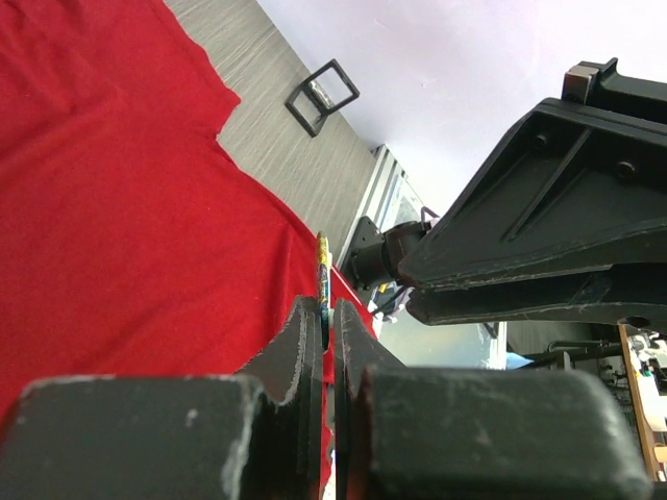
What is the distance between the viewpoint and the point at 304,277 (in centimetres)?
55.0

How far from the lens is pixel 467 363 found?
2.786 feet

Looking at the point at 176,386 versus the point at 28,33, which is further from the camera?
the point at 28,33

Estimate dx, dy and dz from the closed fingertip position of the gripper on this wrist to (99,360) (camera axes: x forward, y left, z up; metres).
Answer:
(0.191, 0.194, -0.073)

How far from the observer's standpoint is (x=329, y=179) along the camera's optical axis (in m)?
0.668

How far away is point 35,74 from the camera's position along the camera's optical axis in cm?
36.5

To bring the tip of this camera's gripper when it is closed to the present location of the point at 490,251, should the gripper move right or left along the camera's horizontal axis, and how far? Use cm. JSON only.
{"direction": "right", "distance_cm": 5.7}

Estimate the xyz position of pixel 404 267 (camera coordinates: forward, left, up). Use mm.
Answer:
(149, -26, -5)

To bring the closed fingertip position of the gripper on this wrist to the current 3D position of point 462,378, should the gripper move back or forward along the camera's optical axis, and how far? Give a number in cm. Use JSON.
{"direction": "back", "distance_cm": 11.5}

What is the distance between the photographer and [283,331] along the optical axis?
10.4 centimetres

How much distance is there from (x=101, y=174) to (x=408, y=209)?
1.936ft

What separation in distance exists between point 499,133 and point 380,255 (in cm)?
35.7

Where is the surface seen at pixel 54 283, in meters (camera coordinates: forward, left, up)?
(0.332, 0.230, -0.026)

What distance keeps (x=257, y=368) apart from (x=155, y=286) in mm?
353

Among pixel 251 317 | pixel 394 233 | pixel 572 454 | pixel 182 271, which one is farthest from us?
pixel 394 233

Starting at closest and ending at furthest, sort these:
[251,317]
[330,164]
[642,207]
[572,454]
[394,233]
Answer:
1. [572,454]
2. [642,207]
3. [251,317]
4. [394,233]
5. [330,164]

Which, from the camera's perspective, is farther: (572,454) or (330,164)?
(330,164)

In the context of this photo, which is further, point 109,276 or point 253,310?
point 253,310

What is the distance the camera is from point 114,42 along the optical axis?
0.433 meters

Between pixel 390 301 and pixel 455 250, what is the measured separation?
1.827 ft

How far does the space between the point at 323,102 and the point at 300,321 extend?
2.114 feet

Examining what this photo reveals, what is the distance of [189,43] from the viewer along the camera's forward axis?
0.512 metres

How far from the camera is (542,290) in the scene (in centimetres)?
14.9

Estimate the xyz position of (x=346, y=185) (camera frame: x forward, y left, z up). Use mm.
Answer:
(697, -20, 113)

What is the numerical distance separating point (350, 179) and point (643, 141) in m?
0.598

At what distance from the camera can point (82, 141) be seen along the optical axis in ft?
1.241

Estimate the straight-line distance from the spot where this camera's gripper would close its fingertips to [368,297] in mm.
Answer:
502
